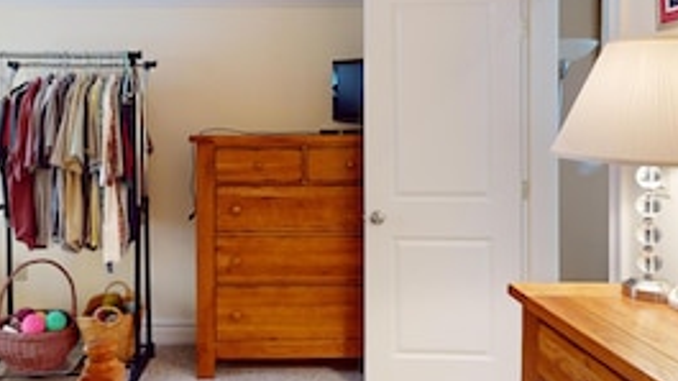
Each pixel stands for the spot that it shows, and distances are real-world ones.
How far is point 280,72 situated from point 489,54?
125 cm

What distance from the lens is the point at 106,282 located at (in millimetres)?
3841

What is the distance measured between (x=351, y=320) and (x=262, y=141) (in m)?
0.97

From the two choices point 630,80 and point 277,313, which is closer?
point 630,80

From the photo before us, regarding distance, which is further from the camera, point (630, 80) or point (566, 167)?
point (566, 167)

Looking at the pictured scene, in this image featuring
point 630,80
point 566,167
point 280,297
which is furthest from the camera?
point 566,167

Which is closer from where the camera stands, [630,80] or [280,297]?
[630,80]

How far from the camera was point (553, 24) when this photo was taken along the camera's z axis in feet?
10.2

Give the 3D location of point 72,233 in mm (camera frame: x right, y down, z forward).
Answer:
(-1256, 204, 3193)

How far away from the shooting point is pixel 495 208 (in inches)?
123

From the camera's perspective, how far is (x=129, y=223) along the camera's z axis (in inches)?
127

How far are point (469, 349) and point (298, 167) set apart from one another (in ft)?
3.73

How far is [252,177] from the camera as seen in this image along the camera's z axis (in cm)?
334

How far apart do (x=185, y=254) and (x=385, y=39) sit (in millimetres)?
1691

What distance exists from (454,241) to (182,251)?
1.60 meters

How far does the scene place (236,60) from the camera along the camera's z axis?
384 cm

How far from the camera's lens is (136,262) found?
11.8ft

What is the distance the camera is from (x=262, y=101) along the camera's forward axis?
3.88 meters

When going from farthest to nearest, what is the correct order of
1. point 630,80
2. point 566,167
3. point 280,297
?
point 566,167 > point 280,297 > point 630,80

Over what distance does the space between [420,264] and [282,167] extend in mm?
792

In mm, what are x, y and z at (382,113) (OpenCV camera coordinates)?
(176, -335, 3112)

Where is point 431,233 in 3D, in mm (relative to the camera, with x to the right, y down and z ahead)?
(390, 193, 3141)

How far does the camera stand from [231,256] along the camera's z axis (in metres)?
3.36
